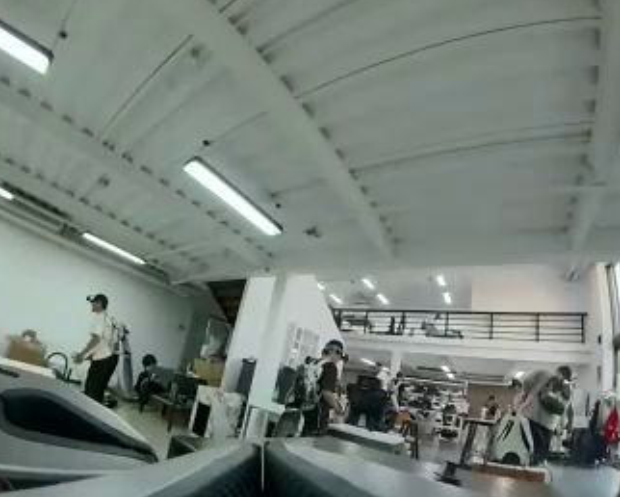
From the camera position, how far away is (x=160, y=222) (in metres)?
4.047

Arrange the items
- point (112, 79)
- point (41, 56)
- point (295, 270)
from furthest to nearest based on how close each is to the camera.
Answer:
1. point (295, 270)
2. point (112, 79)
3. point (41, 56)

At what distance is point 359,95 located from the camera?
1924mm

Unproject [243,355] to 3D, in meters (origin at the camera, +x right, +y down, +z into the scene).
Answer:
(-1.044, 1.712, 4.357)

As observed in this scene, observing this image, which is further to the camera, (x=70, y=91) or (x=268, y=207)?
(x=268, y=207)

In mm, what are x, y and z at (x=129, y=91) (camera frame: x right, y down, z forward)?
(-1403, -1345, 2006)

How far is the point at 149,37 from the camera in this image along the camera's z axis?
160.3 cm

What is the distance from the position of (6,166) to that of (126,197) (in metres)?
1.990

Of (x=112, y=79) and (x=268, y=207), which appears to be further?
(x=268, y=207)

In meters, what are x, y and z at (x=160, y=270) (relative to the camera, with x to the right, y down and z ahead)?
(-2.664, 0.348, 4.770)

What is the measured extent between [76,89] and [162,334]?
13.141 ft

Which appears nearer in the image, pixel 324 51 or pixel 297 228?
pixel 324 51

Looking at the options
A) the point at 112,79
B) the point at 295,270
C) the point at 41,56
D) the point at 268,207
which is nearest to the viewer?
the point at 41,56

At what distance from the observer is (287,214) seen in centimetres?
344.0

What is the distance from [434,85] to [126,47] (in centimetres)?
207.5

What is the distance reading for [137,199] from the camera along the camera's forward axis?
11.588 feet

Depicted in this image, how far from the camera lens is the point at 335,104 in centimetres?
202.5

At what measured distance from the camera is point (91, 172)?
3061 mm

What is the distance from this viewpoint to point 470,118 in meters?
1.898

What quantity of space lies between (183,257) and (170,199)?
156.7cm

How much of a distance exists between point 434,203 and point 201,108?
2230 millimetres

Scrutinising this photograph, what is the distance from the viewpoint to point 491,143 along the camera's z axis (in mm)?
2037

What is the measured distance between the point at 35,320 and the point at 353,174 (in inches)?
214.83
